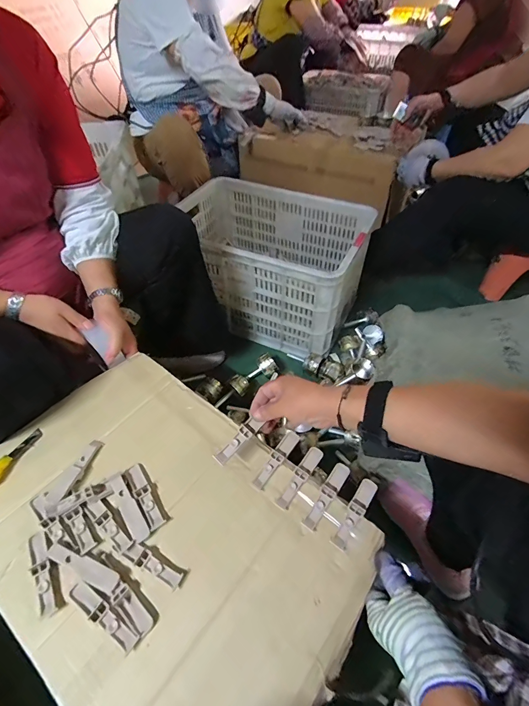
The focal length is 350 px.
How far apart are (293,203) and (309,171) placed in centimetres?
31.5

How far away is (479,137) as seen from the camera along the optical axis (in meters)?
1.098

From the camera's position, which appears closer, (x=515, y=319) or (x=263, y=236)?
(x=515, y=319)

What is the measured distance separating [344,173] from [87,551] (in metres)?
1.228

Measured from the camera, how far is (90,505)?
45.7 centimetres

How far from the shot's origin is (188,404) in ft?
1.866

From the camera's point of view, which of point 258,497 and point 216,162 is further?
point 216,162

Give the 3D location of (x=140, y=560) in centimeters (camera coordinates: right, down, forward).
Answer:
(-14.6, 24.5, 41.1)

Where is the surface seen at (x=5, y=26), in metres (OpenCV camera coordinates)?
(-0.383, -0.483, 0.516)

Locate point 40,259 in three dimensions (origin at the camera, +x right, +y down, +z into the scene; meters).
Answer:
(-0.408, -0.170, 0.634)

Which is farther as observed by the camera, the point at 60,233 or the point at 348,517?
the point at 60,233

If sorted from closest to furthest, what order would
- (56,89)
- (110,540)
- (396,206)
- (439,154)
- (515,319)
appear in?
(110,540), (56,89), (515,319), (439,154), (396,206)

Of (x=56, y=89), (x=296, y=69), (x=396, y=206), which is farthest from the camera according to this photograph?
(x=296, y=69)

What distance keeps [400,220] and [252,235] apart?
1.699 ft

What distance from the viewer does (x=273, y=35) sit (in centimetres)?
189.5

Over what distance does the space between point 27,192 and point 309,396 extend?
0.567 metres

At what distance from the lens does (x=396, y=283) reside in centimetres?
140.8

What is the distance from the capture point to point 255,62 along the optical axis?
2068 mm

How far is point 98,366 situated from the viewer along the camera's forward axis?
0.663m

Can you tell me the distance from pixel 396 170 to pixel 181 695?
1241 millimetres

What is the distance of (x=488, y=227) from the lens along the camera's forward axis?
3.506 feet

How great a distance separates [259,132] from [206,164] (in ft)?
0.840

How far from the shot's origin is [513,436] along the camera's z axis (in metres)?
0.305
